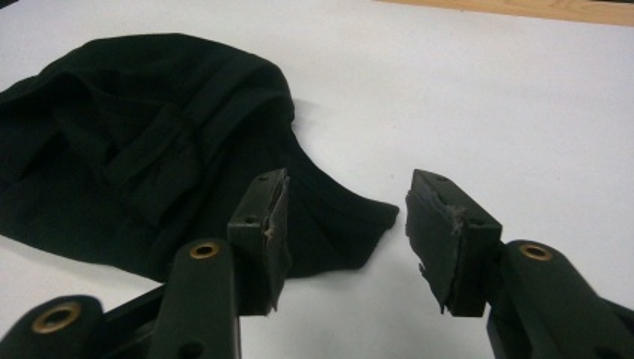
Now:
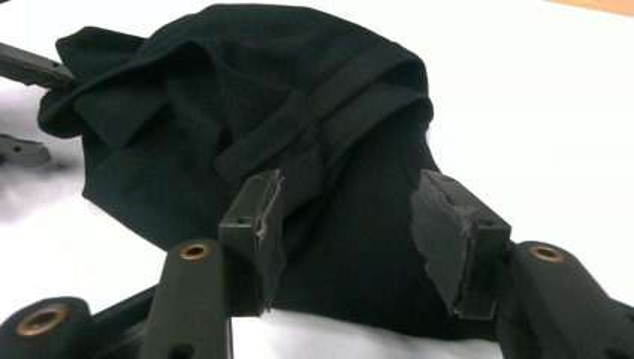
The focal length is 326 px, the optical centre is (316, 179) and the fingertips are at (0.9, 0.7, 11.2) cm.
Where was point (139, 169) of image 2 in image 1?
[39, 194]
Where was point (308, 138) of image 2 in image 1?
[183, 140]
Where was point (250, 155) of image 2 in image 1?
[133, 163]
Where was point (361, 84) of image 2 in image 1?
[224, 91]
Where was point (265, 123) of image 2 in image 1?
[143, 134]
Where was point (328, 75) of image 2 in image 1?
[197, 88]
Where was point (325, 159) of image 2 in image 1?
[200, 155]
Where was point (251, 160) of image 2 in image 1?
[136, 166]
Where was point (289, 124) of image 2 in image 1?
[164, 132]
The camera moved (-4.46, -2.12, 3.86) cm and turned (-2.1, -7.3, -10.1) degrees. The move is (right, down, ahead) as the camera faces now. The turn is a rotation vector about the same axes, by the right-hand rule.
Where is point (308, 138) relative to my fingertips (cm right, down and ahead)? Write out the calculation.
In image 1: (183, 140)
Lens distortion: small
Corrected for the turn = (183, 140) rotated by (2.1, 7.3, 10.1) degrees = (238, 111)
Parallax in x = 238 − 308 = -70 px
Pixels from centre = 238 − 316 = -78 px
Depth = (focal length × move right − pixels from centre × move ahead) ÷ parallax = (326 × (-4.46) − (-78) × 3.86) ÷ (-70) = (-1453.96 − (-301.08)) ÷ (-70) = -1152.88 ÷ (-70) = 16.5 cm
Right of the camera = (x − centre x) × depth ÷ focal length = (308 − 316) × 16.5 ÷ 326 = -0.4 cm
Down from the camera = (y − centre y) × depth ÷ focal length = (138 − 179) × 16.5 ÷ 326 = -2.1 cm
From the fingertips = (right, down, depth) − fingertips = (-0.4, -2.1, 16.5) − (0.9, 0.7, 11.2) = (-1.3, -2.8, 5.3) cm
Is that point where the fingertips would close? no
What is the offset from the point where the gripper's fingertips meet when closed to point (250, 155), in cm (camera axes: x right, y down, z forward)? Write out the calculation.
In image 1: (133, 163)
Lens distortion: small
Corrected for the turn = (133, 163) rotated by (2.1, 7.3, 10.1) degrees = (190, 126)
Parallax in x = 190 − 250 = -60 px
Pixels from centre = 190 − 316 = -126 px
Depth = (focal length × move right − pixels from centre × move ahead) ÷ parallax = (326 × (-4.46) − (-126) × 3.86) ÷ (-60) = (-1453.96 − (-486.36)) ÷ (-60) = -967.6 ÷ (-60) = 16.1 cm
Right of the camera = (x − centre x) × depth ÷ focal length = (250 − 316) × 16.1 ÷ 326 = -3.3 cm
Down from the camera = (y − centre y) × depth ÷ focal length = (155 − 179) × 16.1 ÷ 326 = -1.2 cm
From the fingertips = (right, down, depth) − fingertips = (-3.3, -1.2, 16.1) − (0.9, 0.7, 11.2) = (-4.2, -1.9, 4.9) cm
Is that point where the fingertips would close? no
